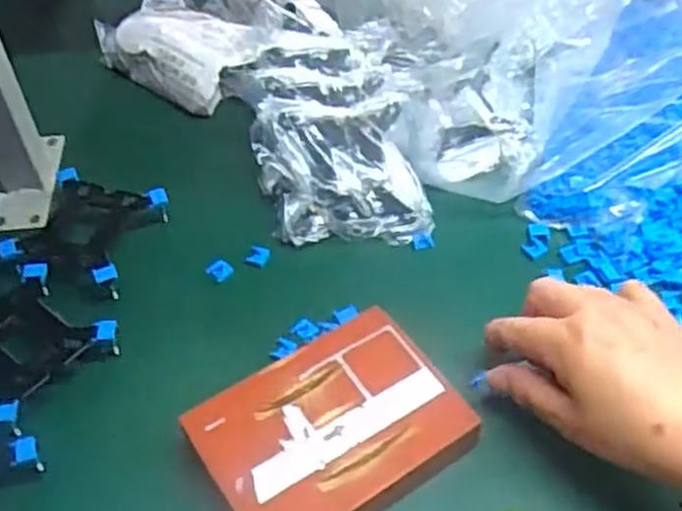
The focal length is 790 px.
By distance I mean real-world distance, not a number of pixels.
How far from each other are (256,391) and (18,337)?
0.159m

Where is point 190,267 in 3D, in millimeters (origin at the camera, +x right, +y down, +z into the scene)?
(-104, 9, 552)

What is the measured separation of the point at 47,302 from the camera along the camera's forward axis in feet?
1.698

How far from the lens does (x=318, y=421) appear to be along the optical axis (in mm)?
443

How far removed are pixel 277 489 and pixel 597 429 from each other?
16.7 centimetres

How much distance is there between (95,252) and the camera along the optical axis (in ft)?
1.790

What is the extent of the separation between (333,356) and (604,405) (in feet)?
0.529

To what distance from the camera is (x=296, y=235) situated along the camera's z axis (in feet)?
1.847

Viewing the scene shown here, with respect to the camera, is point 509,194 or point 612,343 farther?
point 509,194

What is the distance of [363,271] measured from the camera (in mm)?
556

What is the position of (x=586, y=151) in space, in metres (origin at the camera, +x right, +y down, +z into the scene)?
(0.181, -0.077, 0.578)

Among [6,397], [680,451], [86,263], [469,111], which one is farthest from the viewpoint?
[469,111]

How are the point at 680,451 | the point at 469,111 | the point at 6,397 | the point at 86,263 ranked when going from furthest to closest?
the point at 469,111 → the point at 86,263 → the point at 6,397 → the point at 680,451

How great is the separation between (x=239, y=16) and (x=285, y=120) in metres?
0.232

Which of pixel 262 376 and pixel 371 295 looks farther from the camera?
pixel 371 295

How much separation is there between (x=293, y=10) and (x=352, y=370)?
346mm

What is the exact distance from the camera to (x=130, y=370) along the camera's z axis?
50.6cm

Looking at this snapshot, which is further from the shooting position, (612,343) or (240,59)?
(240,59)

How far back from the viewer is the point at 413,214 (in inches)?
22.05

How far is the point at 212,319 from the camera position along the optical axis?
1.760 feet

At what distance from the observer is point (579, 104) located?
0.616m

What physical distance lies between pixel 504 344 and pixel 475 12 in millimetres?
364

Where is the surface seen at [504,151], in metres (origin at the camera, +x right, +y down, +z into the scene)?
(0.127, -0.080, 0.607)
